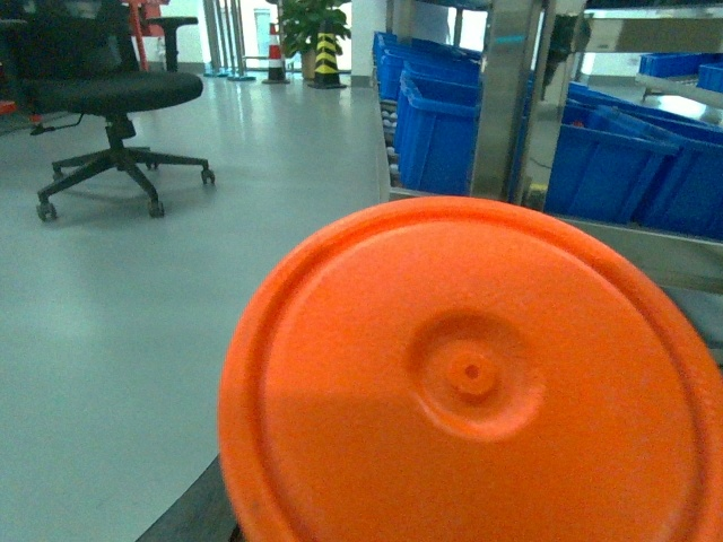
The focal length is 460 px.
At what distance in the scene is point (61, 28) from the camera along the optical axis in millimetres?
1597

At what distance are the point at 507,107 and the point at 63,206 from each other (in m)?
1.699

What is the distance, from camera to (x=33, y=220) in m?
1.581

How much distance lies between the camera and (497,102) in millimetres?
664

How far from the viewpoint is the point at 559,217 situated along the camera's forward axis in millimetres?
838

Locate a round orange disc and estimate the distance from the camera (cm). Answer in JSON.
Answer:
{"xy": [475, 383], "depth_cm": 7.3}

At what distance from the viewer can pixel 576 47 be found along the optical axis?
586 millimetres

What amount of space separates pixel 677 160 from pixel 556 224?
92.6 centimetres

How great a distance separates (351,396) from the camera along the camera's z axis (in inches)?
2.92

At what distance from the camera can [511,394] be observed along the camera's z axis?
7.5 cm

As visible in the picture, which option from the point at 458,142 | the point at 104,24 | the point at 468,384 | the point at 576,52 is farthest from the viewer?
the point at 104,24

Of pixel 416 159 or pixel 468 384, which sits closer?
pixel 468 384

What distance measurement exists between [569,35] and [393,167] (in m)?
0.425

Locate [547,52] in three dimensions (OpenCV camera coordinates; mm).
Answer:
(234, -301, 594)

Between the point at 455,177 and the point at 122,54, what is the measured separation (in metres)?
1.622

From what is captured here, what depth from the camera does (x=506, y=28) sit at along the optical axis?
24.41 inches

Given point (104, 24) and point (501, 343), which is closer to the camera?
point (501, 343)

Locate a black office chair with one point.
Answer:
[107,101]

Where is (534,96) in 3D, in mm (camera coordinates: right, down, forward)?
(229, -256, 627)
